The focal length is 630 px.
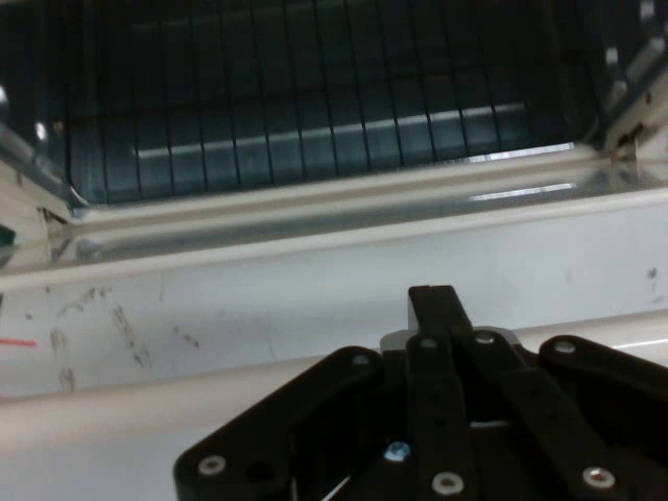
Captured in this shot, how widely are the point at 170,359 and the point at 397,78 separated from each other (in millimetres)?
266

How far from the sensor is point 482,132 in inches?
18.24

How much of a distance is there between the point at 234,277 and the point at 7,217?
155 mm

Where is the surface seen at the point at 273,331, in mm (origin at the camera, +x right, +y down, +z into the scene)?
(-44, 59, 456)

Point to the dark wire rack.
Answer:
(313,116)

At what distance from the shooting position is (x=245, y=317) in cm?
46.1

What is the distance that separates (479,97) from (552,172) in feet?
0.25

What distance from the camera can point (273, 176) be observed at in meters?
0.46

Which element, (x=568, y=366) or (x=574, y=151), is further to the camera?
(x=574, y=151)

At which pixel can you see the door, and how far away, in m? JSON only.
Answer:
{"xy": [261, 292], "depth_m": 0.465}

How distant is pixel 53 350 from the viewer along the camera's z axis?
466 millimetres

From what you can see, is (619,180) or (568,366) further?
(619,180)

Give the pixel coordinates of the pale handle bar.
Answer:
(105, 411)

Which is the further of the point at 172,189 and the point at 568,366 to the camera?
the point at 172,189

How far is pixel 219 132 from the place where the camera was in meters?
0.47

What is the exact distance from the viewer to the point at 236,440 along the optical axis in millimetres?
115

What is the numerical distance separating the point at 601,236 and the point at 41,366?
1.370 feet

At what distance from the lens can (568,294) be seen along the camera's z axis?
45.0 cm

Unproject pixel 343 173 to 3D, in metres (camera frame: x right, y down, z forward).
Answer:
(0.007, -0.056, 0.460)

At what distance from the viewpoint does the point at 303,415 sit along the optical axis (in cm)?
12.2
